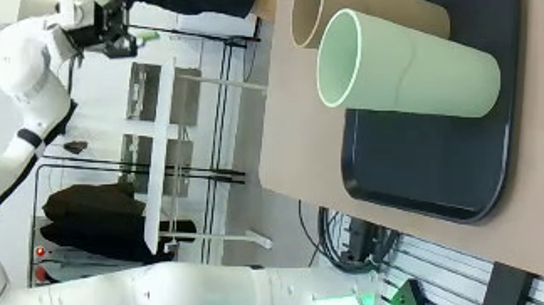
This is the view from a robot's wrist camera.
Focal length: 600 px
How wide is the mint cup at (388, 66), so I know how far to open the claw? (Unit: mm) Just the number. 73
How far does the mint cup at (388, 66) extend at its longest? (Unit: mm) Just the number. 173
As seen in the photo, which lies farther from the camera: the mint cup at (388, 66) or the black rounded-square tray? black rounded-square tray
